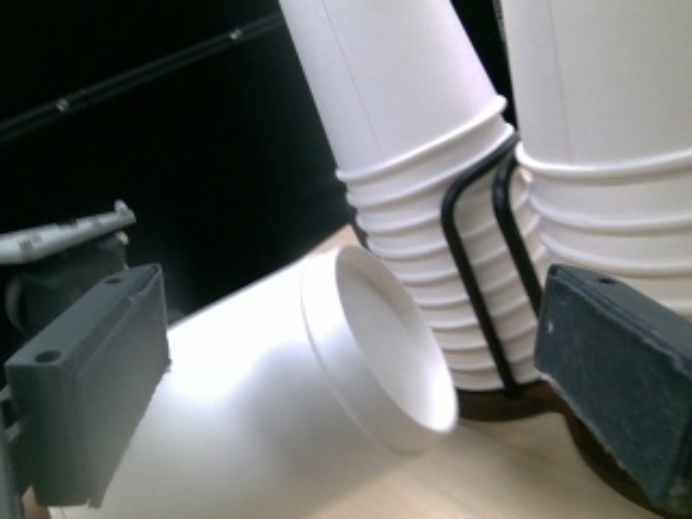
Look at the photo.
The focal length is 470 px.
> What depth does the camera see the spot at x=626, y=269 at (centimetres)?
Around 14.5 cm.
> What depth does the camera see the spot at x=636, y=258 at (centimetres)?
Around 14.2 cm.
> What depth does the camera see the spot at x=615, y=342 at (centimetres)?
Around 7.6 cm.
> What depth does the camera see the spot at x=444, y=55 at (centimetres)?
Around 19.9 cm.
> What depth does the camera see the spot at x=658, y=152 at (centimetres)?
Around 12.7 cm.
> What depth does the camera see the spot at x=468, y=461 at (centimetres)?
Around 23.1 cm.
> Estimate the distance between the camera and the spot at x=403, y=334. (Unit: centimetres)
About 14.9 cm from the camera.
